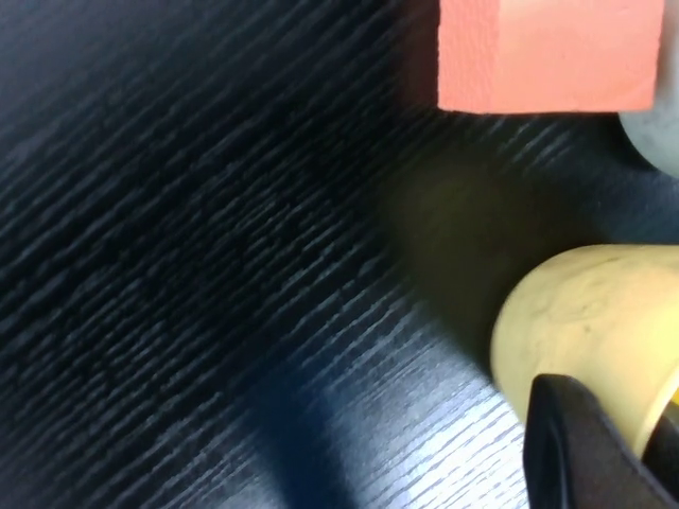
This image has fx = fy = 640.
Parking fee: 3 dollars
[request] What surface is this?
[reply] It is a dark surface with a wood-grain texture.
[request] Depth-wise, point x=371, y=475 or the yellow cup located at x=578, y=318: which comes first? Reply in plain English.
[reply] The yellow cup located at x=578, y=318 sits closer.
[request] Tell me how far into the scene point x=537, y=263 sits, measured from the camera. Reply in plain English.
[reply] Point x=537, y=263 sits about 18.1 cm away.
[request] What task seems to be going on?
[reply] The gripper seems to be grasping or handling a yellow object.
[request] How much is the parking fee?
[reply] The parking fee is 3 dollars.
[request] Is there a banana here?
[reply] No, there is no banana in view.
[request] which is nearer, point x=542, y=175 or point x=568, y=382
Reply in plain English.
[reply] Looks like point x=568, y=382.
